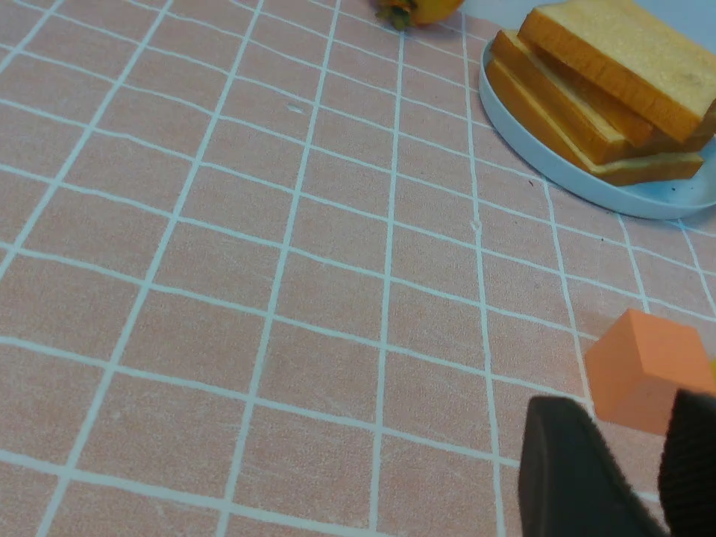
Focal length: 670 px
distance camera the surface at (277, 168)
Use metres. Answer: around 0.349 m
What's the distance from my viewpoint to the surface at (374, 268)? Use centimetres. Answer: around 32.6 cm
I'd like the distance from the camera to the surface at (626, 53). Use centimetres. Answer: around 39.9 cm
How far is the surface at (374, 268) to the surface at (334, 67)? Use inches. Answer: around 7.2 in
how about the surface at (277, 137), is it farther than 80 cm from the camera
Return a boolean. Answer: false
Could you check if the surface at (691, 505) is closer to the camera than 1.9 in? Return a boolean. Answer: false
